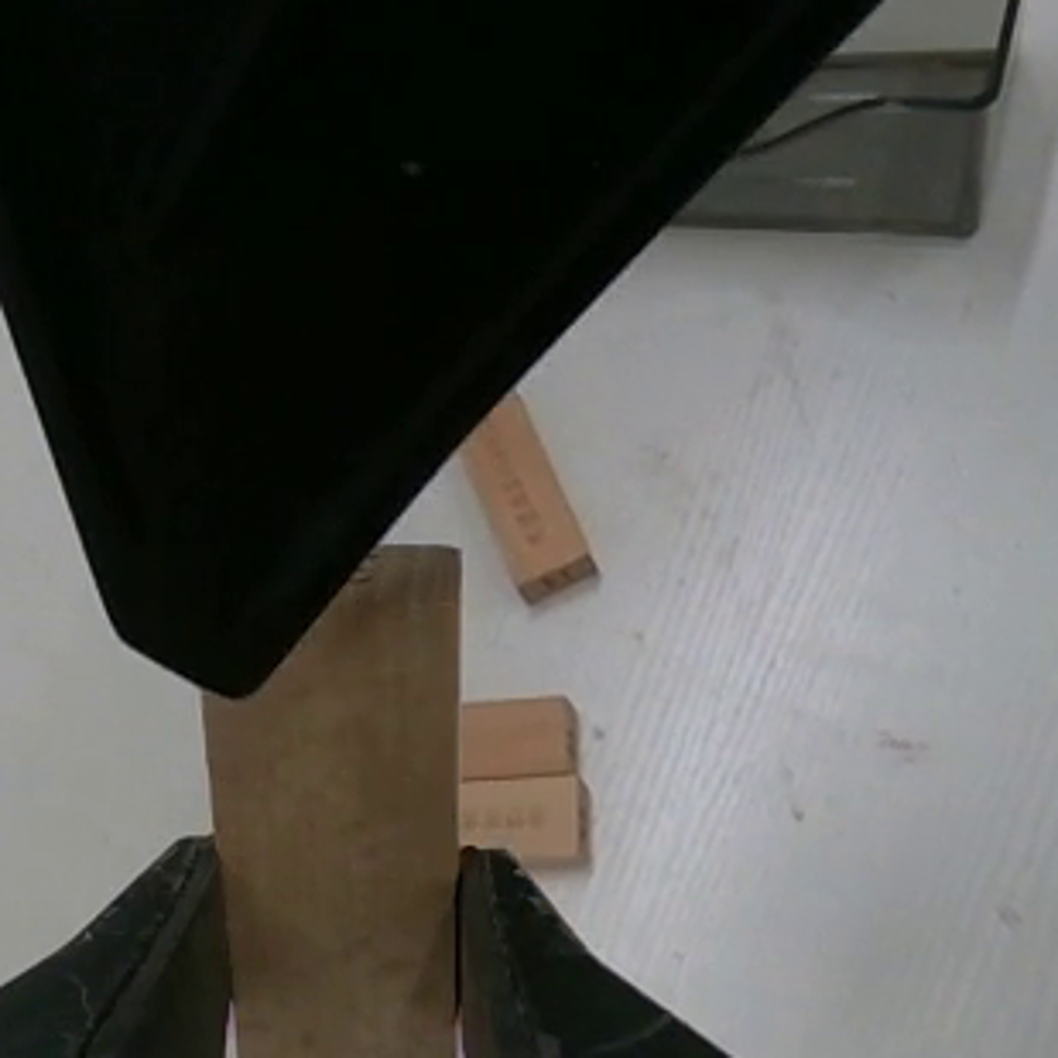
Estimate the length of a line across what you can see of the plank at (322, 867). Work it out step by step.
Actual size ≈ 2.3 cm
Edges: (224, 867), (453, 867)
Size in the image = 453 - 224 = 229 px
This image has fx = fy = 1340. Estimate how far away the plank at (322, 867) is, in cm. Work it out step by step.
Depth = focal length * actual size / size in the image = 1340 * 2.3 / 229 = 13.5 cm
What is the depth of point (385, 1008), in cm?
14.5
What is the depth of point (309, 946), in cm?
14.1
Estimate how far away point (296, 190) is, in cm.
8.2
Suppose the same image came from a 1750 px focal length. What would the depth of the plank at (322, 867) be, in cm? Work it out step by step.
Depth = focal length * actual size / size in the image = 1750 * 2.3 / 229 = 17.6 cm
